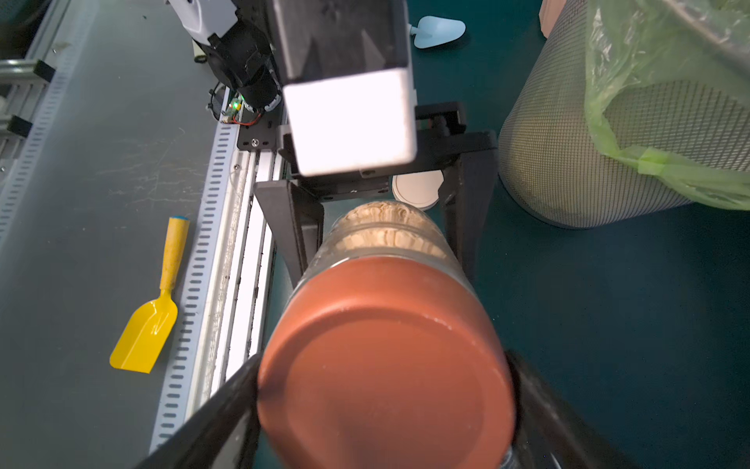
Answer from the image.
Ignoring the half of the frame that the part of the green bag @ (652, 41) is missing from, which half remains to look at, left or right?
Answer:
right
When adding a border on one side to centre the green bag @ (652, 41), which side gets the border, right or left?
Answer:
right
